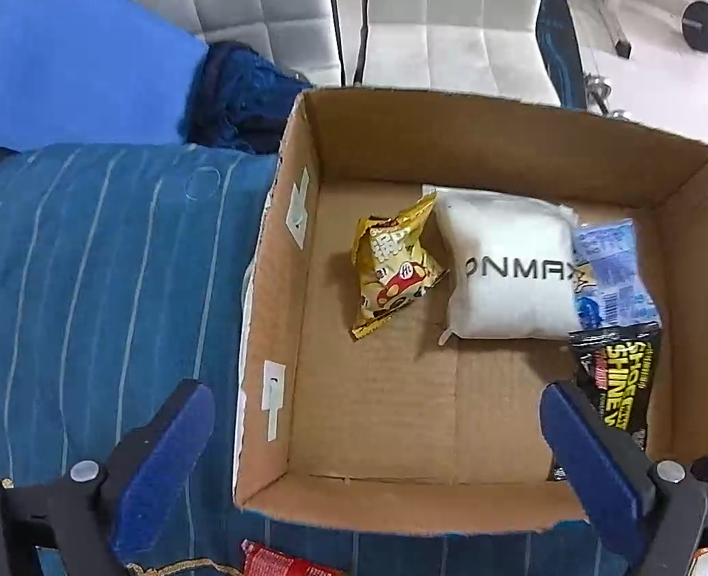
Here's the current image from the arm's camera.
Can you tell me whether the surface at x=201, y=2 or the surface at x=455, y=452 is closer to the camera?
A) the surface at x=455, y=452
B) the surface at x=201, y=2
A
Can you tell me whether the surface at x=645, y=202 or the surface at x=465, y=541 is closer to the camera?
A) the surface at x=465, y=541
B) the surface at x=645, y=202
A
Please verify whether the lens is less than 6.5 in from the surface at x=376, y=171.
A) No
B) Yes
A
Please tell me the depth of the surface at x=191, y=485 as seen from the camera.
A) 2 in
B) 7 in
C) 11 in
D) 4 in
C
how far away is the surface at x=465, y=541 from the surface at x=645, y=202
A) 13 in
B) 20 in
A
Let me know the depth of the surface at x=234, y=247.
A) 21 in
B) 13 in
B
